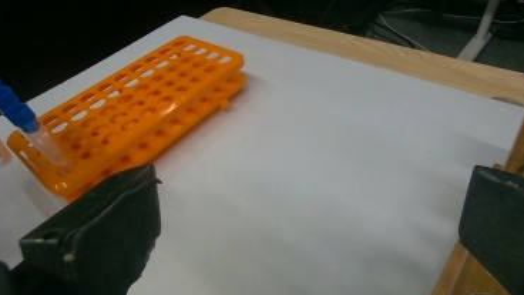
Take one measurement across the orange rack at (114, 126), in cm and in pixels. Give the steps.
True size ≈ 24.0 cm
Opposite edges: (34, 173), (239, 55)
Apparent size = √((239 - 34)² + (173 - 55)²) = 237 px
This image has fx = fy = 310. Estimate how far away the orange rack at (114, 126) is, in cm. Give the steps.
Depth = focal length · true size / apparent size = 310 · 24.0 / 237 = 31.4 cm
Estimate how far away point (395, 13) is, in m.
1.798
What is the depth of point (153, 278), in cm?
24.8
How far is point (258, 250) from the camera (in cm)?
25.4
